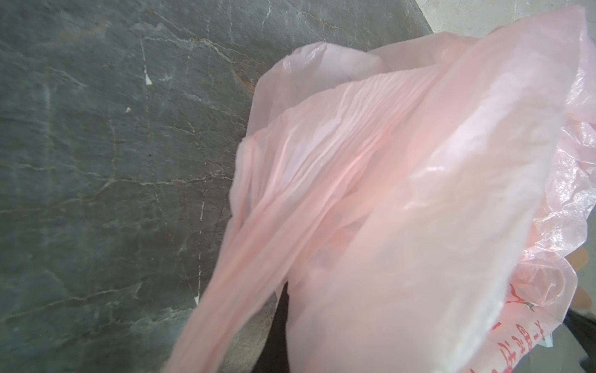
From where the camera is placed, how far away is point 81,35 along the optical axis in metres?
0.09

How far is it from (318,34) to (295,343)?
0.632 feet

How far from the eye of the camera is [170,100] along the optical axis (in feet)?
0.35

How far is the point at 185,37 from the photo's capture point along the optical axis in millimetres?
112

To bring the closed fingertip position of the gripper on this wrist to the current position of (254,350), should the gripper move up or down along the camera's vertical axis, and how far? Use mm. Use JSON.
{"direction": "down", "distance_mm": 41}

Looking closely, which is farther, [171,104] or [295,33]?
[295,33]

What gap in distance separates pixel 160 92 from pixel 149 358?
114mm

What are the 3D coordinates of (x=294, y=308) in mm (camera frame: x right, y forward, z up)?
(-1, 78, -46)

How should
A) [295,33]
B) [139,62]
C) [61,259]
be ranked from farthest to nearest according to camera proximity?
[295,33]
[139,62]
[61,259]

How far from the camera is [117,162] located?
0.09m

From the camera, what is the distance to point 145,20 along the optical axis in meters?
0.10

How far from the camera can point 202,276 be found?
10.6 cm

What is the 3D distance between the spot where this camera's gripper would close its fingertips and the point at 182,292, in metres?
0.06

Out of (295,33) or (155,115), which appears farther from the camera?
(295,33)

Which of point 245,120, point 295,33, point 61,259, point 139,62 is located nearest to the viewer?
point 61,259

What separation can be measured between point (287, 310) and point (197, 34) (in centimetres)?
13.6

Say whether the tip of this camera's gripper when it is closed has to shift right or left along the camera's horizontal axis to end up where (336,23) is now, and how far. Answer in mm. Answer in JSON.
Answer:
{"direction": "right", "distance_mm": 36}

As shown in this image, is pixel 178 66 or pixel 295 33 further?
pixel 295 33

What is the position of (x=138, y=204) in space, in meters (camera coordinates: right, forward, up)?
(-0.072, 0.094, -0.011)

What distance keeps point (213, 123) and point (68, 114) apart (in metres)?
0.06

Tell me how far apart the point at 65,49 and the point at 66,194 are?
0.181 feet

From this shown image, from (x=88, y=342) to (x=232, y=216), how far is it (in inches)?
2.75

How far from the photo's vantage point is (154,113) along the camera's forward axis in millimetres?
101

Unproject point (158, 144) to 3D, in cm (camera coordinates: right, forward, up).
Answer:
(-6.7, 10.1, 1.5)

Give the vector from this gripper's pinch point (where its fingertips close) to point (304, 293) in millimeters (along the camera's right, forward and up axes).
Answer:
(4, -9, 7)

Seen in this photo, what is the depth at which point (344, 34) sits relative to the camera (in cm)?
19.3

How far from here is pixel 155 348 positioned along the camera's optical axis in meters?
0.09
